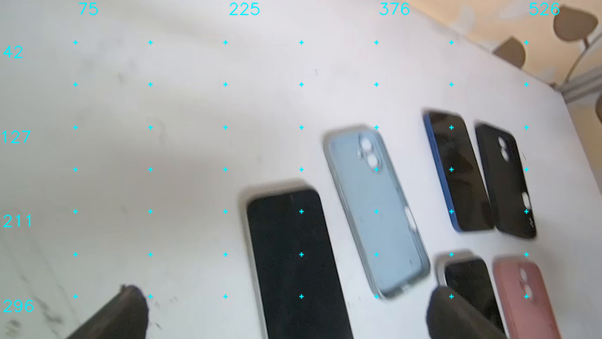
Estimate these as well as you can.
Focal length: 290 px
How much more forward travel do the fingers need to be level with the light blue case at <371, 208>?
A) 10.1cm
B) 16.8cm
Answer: B
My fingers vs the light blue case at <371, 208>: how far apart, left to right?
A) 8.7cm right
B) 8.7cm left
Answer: A
